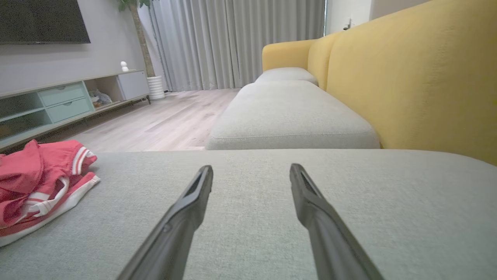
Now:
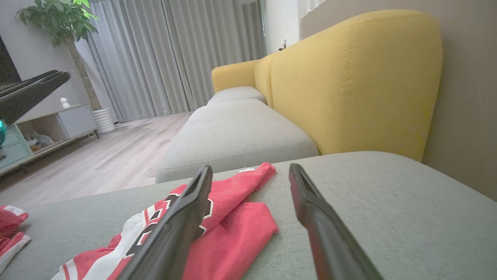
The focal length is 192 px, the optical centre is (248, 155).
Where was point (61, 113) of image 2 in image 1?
[120, 76]
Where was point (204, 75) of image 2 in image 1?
[254, 52]
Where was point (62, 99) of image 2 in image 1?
[122, 63]
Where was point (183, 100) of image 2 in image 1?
[229, 76]
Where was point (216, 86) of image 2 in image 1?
[265, 64]
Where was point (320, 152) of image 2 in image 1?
[381, 145]
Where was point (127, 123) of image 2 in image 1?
[175, 92]
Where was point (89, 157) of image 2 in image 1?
[141, 119]
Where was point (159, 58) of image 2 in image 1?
[213, 30]
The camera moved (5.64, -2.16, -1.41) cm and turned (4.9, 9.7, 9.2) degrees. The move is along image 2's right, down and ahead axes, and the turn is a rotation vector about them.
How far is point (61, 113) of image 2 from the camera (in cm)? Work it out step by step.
Same point in image 1: (120, 76)
Lens distortion: too large to triangulate
Depth by eye ~ 207.6 cm
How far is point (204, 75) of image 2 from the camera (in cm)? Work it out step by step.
Same point in image 1: (254, 52)
Lens distortion: small
Corrected for the turn = (254, 52) rotated by (-4.9, -9.7, -9.2) degrees = (207, 74)
Parallax in x = 207 - 204 = 3 px, too small to triangulate
Depth by eye ~ 337.7 cm
